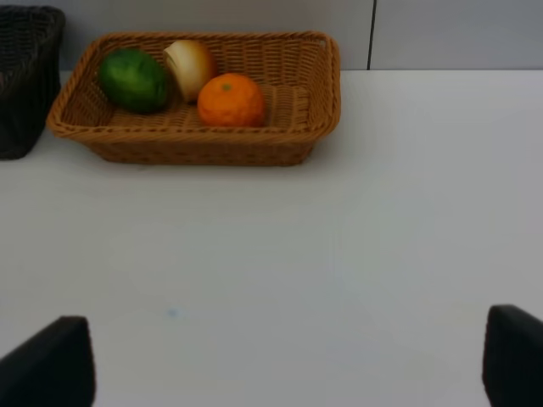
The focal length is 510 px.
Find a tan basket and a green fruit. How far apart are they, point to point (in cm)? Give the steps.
Tan basket: pixel (314, 92), depth ~ 59.3 cm
Green fruit: pixel (133, 80), depth ~ 56.8 cm
Gap in the image plane ~ 20.2 cm
Depth gap = 59.3 - 56.8 = 2.5 cm
Straight-line distance = sqrt(gap in the image plane**2 + depth gap**2) = sqrt(20.2**2 + 2.5**2) = 20.4 cm
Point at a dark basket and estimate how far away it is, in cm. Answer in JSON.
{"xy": [25, 76], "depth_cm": 52.4}
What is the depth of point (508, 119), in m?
0.581
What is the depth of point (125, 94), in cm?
57.5
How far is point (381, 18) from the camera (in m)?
0.613
